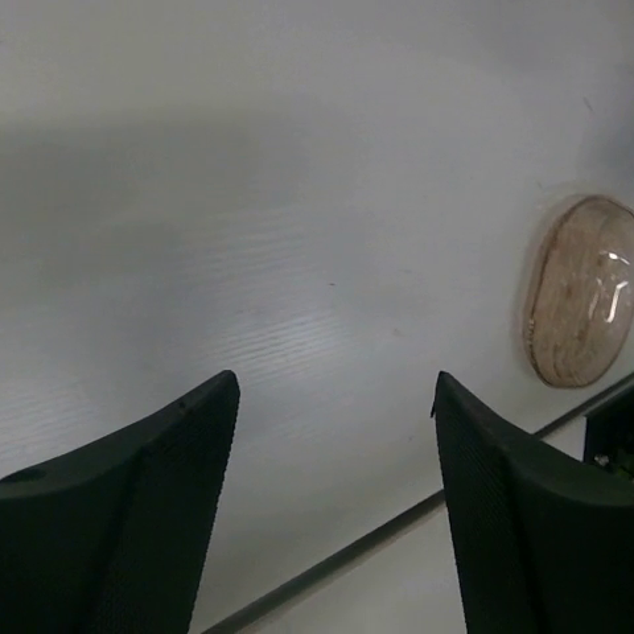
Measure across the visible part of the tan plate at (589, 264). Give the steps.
Physical size ≈ 15.0 cm
Edges: (561, 386), (607, 199)
Size in the image = √((607 - 561)² + (386 - 199)²) = 193 px
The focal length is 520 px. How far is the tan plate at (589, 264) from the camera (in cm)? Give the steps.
Depth = focal length · physical size / size in the image = 520 · 15.0 / 193 = 40.4 cm
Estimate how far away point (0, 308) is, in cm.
18.3
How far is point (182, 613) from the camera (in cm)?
10.1
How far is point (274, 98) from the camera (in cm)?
22.6
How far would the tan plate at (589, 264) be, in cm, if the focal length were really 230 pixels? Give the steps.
Depth = focal length · physical size / size in the image = 230 · 15.0 / 193 = 17.9 cm
